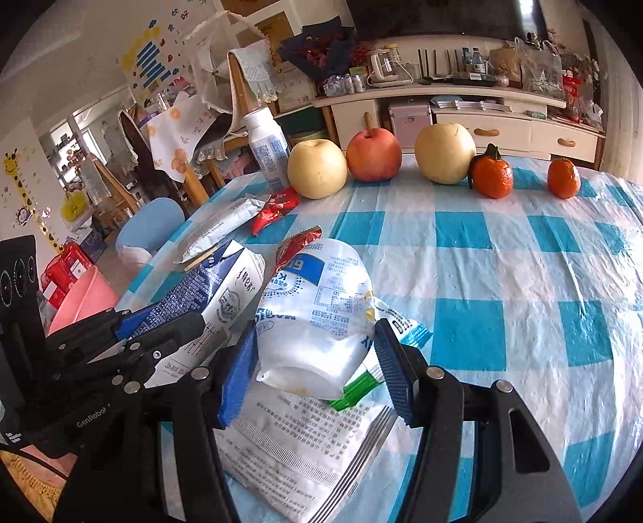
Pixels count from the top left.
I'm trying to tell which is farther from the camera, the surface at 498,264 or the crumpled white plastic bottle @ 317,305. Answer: the surface at 498,264
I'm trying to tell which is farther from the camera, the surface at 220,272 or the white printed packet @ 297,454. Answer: the surface at 220,272
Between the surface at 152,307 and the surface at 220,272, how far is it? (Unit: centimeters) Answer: 5.9 cm
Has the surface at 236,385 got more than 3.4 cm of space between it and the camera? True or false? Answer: true
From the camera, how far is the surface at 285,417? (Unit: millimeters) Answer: 126 mm
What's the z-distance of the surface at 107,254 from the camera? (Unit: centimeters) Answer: 205.1 cm
